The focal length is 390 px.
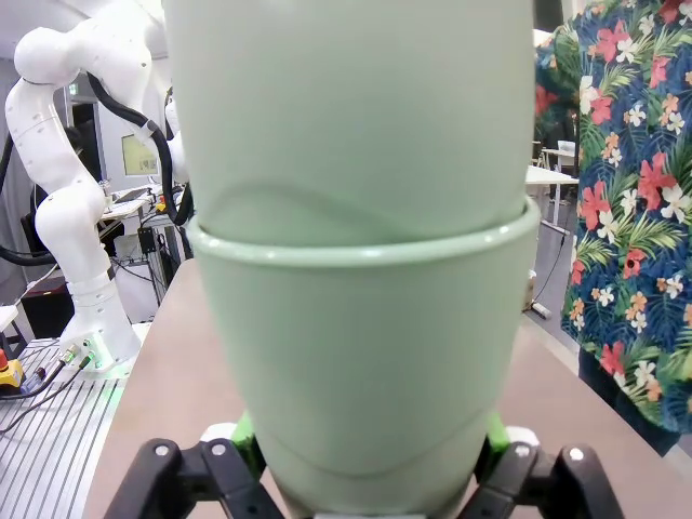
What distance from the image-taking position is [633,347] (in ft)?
1.25

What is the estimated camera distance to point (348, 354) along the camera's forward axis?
0.06 meters

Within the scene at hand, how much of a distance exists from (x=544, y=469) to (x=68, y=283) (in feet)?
2.89

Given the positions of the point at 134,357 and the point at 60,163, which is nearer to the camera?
the point at 60,163

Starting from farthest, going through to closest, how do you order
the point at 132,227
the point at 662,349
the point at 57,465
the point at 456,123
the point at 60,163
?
the point at 132,227 > the point at 60,163 > the point at 57,465 > the point at 662,349 > the point at 456,123

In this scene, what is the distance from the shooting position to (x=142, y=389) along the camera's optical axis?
479mm

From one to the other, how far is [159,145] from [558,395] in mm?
829

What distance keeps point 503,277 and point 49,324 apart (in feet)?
8.16

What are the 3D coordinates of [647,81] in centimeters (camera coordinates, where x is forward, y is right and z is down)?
(29.3, 32.6, -20.7)

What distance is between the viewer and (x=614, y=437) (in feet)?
1.09

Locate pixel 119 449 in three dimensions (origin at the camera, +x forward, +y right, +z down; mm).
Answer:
(371, -267, 208)

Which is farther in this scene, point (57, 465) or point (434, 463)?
point (57, 465)

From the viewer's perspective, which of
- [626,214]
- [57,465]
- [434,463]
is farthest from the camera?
[57,465]

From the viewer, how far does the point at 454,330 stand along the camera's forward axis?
6.1cm

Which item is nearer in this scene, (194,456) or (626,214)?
(194,456)

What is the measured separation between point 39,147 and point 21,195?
403.4 cm

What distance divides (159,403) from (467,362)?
0.49 metres

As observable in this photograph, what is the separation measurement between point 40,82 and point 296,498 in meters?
0.84

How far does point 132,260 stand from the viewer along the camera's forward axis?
2.36 metres

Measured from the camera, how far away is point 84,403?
63.6 cm

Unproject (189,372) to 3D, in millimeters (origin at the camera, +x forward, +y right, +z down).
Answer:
(516, -224, 143)

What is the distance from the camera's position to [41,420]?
1.873 feet

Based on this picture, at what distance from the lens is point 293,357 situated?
63 millimetres
